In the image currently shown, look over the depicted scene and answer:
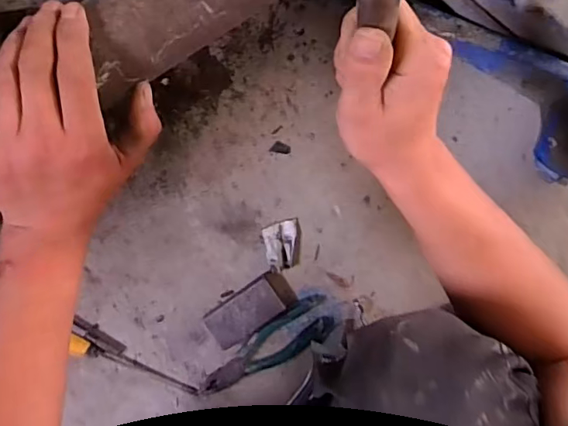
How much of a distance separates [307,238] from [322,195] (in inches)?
2.51

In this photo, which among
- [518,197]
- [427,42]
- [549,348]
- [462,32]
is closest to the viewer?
[427,42]

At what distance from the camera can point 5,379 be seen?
311 millimetres

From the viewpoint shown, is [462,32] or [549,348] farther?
[462,32]

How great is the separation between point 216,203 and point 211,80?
16.9 cm

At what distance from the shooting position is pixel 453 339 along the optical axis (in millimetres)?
333

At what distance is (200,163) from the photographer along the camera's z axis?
0.715m

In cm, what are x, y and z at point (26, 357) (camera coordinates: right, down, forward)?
(-16.6, 9.3, 32.3)

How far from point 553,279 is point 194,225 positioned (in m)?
0.458

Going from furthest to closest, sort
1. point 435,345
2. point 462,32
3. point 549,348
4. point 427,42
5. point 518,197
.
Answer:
point 518,197 > point 462,32 > point 549,348 > point 435,345 > point 427,42

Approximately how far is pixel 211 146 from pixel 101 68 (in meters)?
0.403

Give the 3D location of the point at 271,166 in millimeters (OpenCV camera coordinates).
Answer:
(-17, -64, 708)

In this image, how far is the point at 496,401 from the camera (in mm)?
310

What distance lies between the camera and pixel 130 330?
729 mm

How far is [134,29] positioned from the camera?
306mm

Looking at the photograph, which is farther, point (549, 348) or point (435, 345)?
point (549, 348)

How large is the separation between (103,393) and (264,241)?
1.067ft

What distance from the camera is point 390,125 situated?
1.015 feet

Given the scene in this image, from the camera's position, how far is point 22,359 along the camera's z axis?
320 millimetres

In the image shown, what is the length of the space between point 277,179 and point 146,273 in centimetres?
23.0

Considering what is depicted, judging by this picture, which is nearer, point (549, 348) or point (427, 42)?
point (427, 42)

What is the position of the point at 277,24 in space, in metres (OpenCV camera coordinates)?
(-0.010, -0.255, 0.695)

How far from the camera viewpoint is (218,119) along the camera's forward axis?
0.709 m
